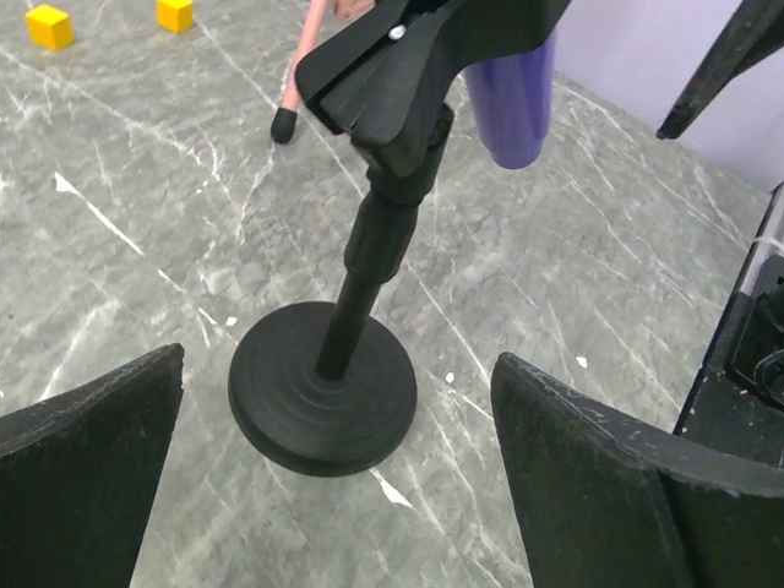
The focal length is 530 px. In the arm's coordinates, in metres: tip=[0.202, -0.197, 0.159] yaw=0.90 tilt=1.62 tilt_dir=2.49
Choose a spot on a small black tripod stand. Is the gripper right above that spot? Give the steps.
Small black tripod stand: at (321, 373)
Going straight down, the gripper lands at: (274, 532)
Error right in the picture: about 0.014 m
Error up in the picture: about 0.080 m
Picture right, in the arm's axes = (cos(yaw), sin(yaw)) = (cos(0.90), sin(0.90)) = (0.622, 0.783)
Picture up, in the arm's axes = (-sin(yaw), cos(yaw)) = (-0.783, 0.622)
Move = error right * picture right + error up * picture up = 0.014 * (0.622, 0.783) + 0.080 * (-0.783, 0.622) = (-0.054, 0.061) m
Goal = tip + move = (0.202, -0.197) + (-0.054, 0.061) = (0.148, -0.136) m
Distance to move = sqrt((-0.054)^2 + 0.061^2) = 0.081 m
Lined up (within 0.02 m)? 0.081 >= 0.02, so no
